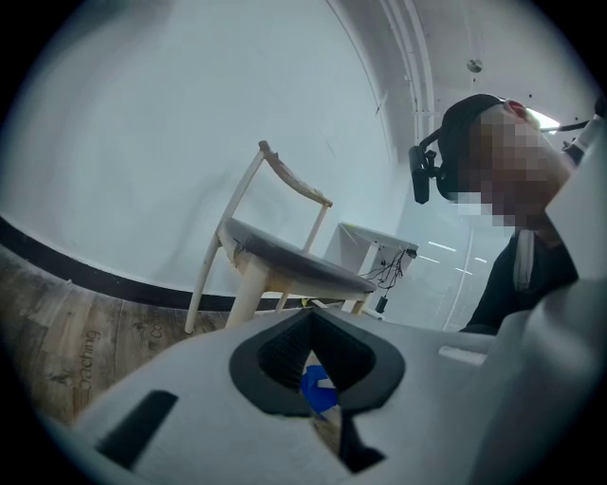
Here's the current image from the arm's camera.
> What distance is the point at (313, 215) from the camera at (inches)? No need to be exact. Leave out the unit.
35
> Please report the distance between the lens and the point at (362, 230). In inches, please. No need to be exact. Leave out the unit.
41
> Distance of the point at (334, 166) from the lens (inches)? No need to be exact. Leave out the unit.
36
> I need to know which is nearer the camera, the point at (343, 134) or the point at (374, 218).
point at (343, 134)
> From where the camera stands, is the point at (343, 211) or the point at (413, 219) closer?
point at (343, 211)
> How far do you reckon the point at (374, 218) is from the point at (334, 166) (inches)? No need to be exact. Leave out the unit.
44
